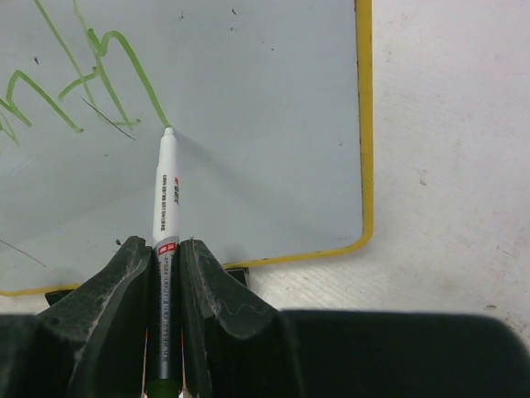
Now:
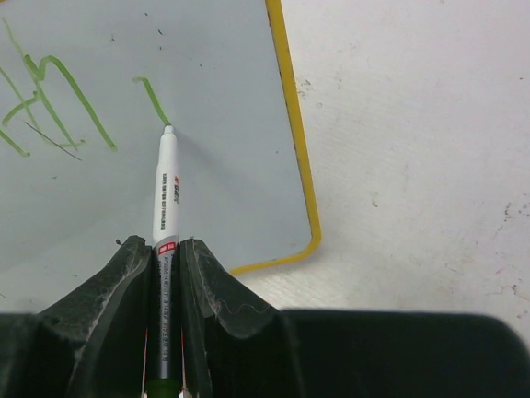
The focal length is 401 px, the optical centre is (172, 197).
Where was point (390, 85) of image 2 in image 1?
[444, 59]
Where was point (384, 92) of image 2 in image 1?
[437, 66]
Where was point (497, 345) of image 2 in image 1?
on the gripper
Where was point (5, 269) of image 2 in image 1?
[49, 238]
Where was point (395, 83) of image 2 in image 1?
[450, 57]
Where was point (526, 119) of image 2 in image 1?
out of view
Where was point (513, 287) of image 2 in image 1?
out of view
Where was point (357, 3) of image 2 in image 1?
out of view
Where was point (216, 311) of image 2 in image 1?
on the gripper
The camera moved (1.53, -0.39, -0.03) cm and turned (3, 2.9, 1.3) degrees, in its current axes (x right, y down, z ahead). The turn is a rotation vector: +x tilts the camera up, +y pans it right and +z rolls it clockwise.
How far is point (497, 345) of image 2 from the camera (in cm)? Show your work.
Same point in image 1: it moves with the camera, so can't triangulate
Depth ≈ 3.1 cm
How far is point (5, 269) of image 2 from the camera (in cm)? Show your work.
Same point in image 1: (49, 238)
Lens distortion: small
Without the rotation = (49, 238) rotated by (-3, -2.9, -1.3) degrees = (27, 263)
Parallax in x = 27 − 5 = 22 px
Pixels from centre = 27 − 172 = -145 px
Depth = (focal length × move right − pixels from centre × move ahead) ÷ parallax = (401 × 1.53 − (-145) × (-0.03)) ÷ 22 = (613.53 − 4.35) ÷ 22 = 609.18 ÷ 22 = 27.7 cm
